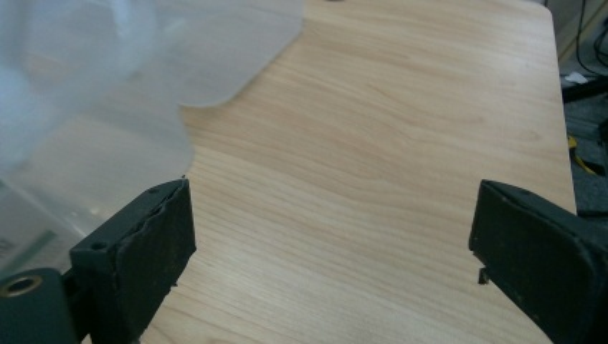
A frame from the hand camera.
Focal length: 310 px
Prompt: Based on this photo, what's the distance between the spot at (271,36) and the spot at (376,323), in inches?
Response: That's roughly 10.9 inches.

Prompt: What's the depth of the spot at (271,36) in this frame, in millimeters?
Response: That's 317 millimeters.

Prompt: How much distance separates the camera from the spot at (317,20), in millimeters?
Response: Somewhere near 340 millimeters.

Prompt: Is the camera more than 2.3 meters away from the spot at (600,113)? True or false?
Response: False

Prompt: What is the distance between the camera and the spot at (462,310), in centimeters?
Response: The depth is 16.9 centimeters.

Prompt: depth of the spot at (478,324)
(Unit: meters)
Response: Roughly 0.165 meters from the viewpoint.

